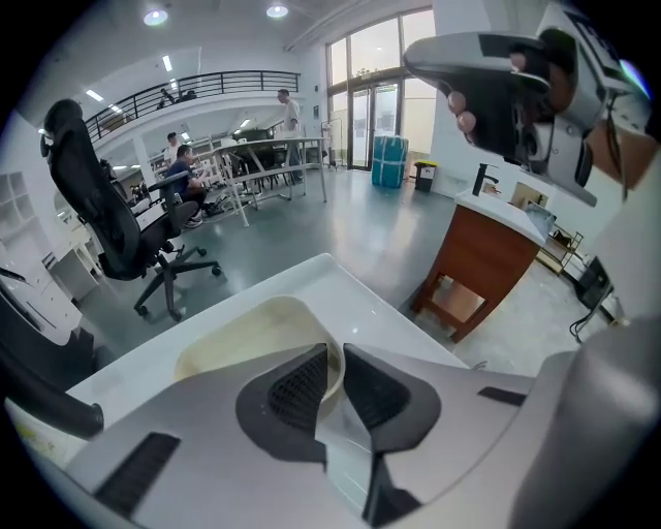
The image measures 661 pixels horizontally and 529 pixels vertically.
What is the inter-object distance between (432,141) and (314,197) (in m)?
2.460

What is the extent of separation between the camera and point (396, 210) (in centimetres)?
171.3

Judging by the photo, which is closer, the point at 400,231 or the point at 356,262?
the point at 356,262

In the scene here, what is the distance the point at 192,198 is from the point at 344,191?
207.8cm

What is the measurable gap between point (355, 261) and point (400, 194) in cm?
190.3

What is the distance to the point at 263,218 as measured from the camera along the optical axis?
1.561m

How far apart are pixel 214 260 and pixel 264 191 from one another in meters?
2.080

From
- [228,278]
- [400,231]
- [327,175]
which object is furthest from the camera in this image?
[327,175]

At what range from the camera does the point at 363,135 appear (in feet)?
11.558

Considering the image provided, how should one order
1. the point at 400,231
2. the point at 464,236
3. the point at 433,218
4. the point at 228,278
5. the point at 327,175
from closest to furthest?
the point at 464,236
the point at 228,278
the point at 400,231
the point at 433,218
the point at 327,175

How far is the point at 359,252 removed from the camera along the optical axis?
1.082 m

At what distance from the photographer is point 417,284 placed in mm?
857

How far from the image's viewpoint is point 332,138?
418.0 cm

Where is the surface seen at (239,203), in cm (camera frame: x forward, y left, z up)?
(129.2, 88.1, 60.8)

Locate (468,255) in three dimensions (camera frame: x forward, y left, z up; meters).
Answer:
(0.579, -0.620, 0.052)

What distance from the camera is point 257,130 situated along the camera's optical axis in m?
1.499

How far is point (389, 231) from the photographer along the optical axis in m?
1.309

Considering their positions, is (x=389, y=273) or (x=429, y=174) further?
(x=429, y=174)

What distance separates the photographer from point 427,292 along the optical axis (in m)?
0.771

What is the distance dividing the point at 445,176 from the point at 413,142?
50.01 inches

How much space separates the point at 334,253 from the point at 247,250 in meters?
0.661

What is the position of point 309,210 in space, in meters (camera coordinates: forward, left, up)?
(1.698, 0.258, 0.645)

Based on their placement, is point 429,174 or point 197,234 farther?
point 429,174
